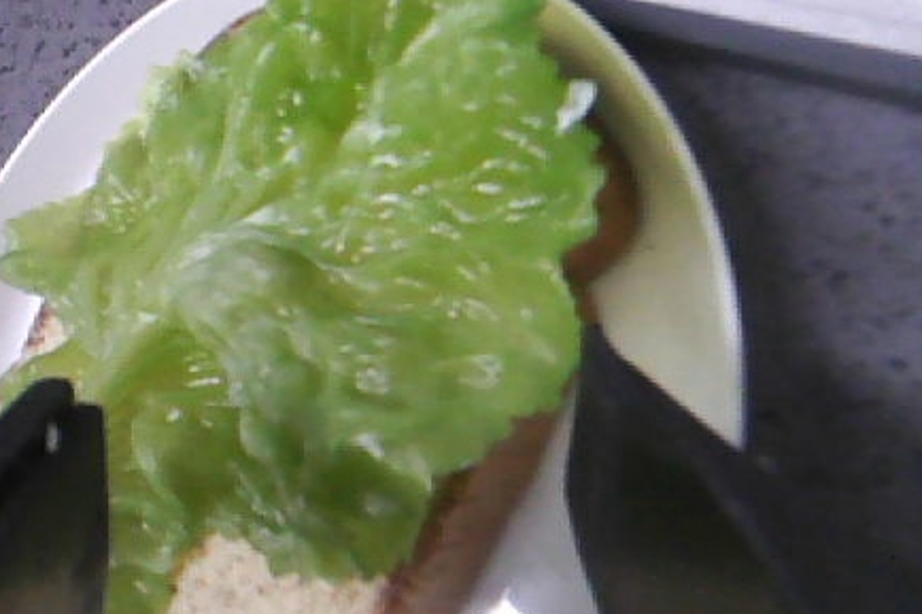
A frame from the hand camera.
> What planar nudge makes the fingers point straight at the lettuce at 304,285?
Left 4 mm, then up 1 mm
> On which side, left or right, of the fingers is the plate at 668,296?
Right
> What distance along the pointing axis separates the jaws from the lettuce at 304,285?
37 mm
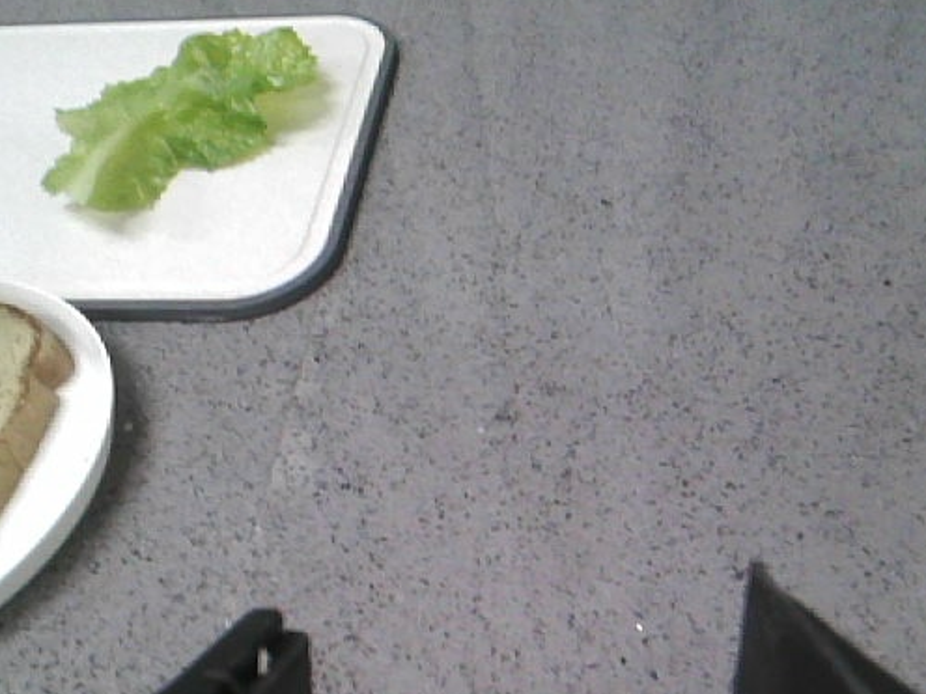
> What planar nudge makes the fingers point straight at the lettuce at 189,116?
Left 159 mm, then up 50 mm
> On which side, left or right, of the fingers is the plate at 55,489?
Left
> What distance along the pointing axis separates the jaws from the lettuce at 189,116?
380 mm
